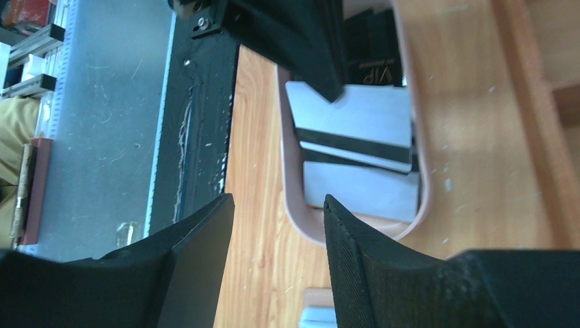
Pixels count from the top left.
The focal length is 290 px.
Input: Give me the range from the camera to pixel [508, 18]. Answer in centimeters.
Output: 16.0 cm from the camera.
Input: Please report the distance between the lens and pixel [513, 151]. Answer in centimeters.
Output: Its depth is about 18.7 cm.
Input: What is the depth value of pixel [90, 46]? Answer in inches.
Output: About 21.5 in.
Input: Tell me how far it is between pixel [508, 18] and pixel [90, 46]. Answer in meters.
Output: I get 0.639 m.
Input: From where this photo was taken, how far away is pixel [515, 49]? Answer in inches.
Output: That's 6.4 in.
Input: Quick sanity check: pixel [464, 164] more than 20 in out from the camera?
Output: No.
